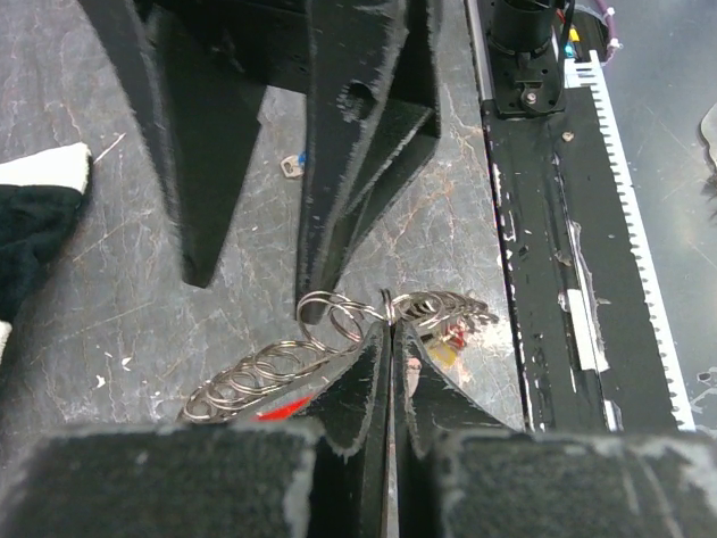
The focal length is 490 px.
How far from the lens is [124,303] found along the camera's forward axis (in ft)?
1.489

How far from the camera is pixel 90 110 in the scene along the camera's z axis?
543 millimetres

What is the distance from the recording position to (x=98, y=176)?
0.509 metres

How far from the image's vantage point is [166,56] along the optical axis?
13.0 centimetres

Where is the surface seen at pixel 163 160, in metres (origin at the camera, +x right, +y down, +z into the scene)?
(-0.055, -0.031, 0.145)

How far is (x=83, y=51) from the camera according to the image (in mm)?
577

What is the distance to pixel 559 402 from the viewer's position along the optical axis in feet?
1.244

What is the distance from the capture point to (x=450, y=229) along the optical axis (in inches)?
17.55

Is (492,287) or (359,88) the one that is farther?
(492,287)

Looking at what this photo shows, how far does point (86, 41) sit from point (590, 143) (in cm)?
56.4

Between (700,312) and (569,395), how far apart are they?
136 millimetres

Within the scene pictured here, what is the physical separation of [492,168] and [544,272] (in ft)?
0.375

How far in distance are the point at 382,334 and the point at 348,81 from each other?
6.4 centimetres

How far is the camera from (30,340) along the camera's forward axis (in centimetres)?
45.1

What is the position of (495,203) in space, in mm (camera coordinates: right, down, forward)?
(129, -62, 452)

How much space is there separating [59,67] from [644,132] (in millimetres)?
629

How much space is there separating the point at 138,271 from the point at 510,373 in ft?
1.125

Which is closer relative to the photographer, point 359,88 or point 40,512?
point 40,512

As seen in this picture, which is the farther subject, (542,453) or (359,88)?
(359,88)

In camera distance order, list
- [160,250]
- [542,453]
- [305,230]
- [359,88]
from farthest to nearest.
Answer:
[160,250]
[305,230]
[359,88]
[542,453]

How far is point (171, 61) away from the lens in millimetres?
131

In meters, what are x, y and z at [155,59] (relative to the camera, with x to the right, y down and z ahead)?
(-0.051, -0.053, 0.127)

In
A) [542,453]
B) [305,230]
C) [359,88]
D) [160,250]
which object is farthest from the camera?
[160,250]
